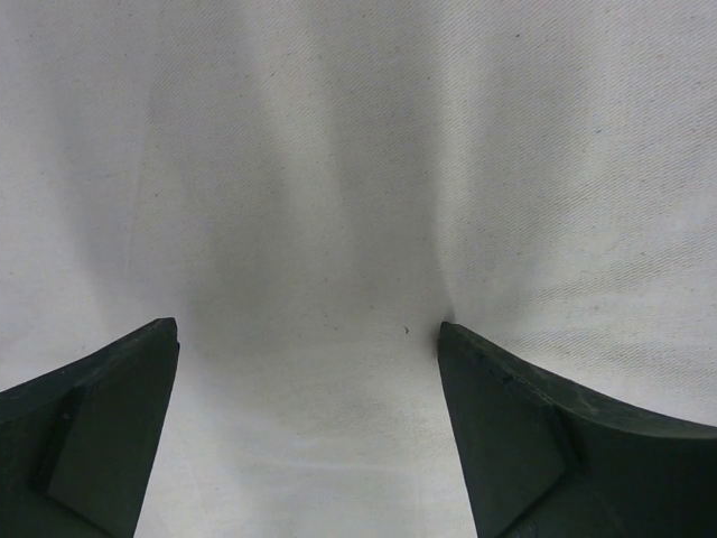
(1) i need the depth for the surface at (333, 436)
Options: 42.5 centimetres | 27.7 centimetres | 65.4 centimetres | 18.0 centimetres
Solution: 18.0 centimetres
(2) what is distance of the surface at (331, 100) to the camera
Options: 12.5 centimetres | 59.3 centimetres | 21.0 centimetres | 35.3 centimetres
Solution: 12.5 centimetres
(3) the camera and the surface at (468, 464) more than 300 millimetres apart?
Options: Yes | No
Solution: No
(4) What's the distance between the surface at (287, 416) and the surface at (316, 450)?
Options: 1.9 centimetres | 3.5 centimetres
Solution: 1.9 centimetres
